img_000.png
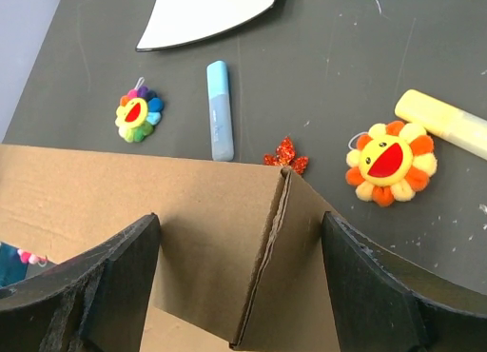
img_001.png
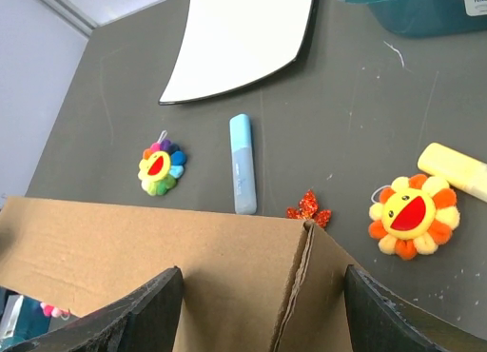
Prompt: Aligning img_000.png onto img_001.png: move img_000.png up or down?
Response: down

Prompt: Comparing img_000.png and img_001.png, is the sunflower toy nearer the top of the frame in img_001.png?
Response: no

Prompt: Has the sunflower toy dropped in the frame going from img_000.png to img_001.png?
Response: yes

